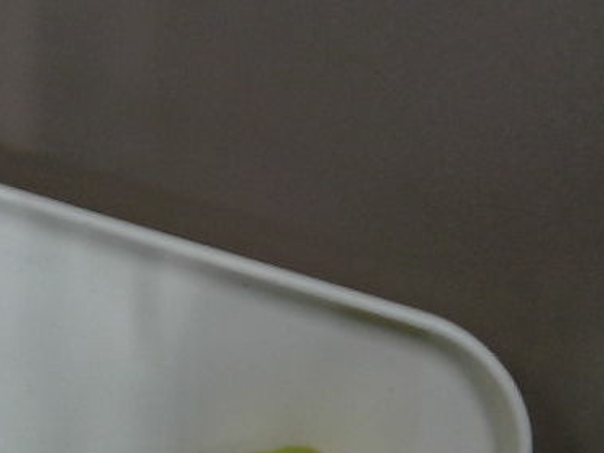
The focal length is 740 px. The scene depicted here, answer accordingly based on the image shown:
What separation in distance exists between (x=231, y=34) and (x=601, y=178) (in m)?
0.10

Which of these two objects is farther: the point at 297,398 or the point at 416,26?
the point at 297,398

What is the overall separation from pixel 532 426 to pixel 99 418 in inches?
4.88

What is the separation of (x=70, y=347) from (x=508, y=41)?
0.486ft

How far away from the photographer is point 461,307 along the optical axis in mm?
195

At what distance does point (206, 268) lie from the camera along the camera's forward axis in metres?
0.21

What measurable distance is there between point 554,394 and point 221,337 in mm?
90

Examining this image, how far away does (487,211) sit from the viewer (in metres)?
0.19

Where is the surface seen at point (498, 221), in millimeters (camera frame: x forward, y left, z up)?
(189, -49, 1)

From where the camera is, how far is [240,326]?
20.7cm

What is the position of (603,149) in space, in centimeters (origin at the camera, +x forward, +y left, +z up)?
(18.1, -7.2, 1.8)

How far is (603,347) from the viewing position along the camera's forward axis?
18.9cm

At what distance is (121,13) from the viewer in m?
0.20

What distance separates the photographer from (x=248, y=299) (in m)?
0.20

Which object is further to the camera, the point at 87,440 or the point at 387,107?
the point at 87,440

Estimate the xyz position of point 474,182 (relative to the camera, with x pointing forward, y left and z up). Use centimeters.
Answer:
(18.9, -4.3, 1.1)

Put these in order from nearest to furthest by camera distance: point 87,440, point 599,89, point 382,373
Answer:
point 599,89, point 382,373, point 87,440

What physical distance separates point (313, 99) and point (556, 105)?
59mm

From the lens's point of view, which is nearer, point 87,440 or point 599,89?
point 599,89

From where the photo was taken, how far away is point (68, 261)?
8.45 inches

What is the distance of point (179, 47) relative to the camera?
7.82 inches

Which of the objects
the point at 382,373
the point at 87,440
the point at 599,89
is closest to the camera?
the point at 599,89

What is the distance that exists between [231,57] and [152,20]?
0.02 meters
